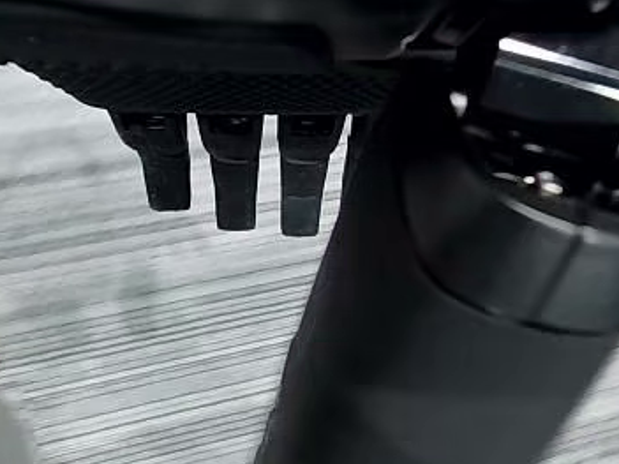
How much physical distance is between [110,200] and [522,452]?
19.96 inches

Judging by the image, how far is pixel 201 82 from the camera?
0.07 meters

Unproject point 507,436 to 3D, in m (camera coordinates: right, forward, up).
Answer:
(0.024, 0.069, -0.025)

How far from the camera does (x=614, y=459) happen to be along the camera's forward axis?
25.38 inches

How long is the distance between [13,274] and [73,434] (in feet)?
0.54

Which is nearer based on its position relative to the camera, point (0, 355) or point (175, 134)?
point (175, 134)

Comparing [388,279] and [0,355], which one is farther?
[0,355]

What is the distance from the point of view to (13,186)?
503mm

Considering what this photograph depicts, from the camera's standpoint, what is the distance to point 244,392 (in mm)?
553

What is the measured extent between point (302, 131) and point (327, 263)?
0.188ft

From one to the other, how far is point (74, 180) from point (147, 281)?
12.1 centimetres

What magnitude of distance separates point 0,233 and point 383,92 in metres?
0.53

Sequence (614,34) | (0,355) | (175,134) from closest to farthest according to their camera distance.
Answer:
(614,34) < (175,134) < (0,355)

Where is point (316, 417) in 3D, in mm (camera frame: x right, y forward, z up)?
(1, 78, -26)

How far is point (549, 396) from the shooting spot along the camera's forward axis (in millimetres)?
64

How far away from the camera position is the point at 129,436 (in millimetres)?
529

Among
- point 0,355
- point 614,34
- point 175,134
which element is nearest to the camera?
point 614,34

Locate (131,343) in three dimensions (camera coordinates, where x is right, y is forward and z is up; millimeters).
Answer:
(-177, 528, -110)

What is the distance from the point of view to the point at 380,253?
63 mm

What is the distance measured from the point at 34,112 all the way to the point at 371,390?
0.53m

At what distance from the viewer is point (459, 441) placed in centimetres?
7.0

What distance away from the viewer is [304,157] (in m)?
0.14

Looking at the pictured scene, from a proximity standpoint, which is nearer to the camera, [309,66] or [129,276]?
[309,66]
